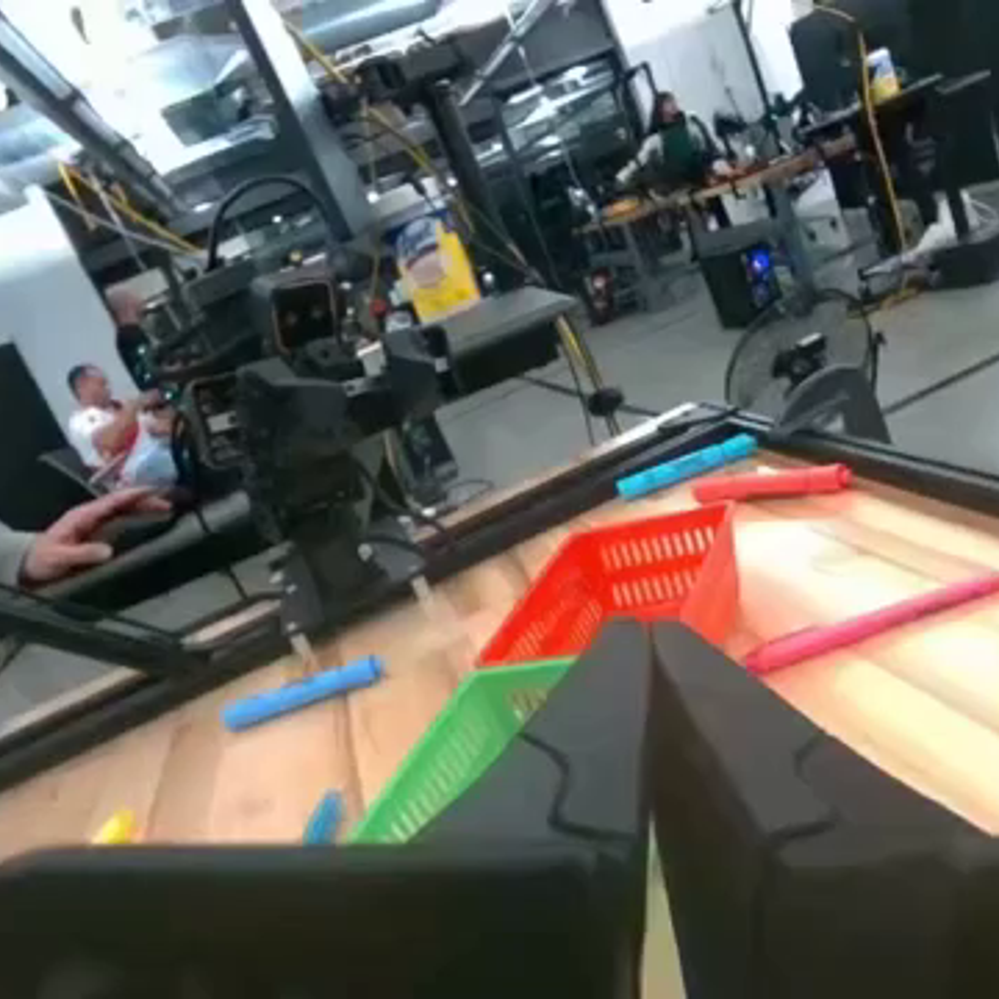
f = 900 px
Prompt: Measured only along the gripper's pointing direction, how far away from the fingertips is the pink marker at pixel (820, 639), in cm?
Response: About 30.7 cm.

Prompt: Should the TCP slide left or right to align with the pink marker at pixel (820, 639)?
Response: Right.

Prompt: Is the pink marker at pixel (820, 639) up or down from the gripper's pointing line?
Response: Down.

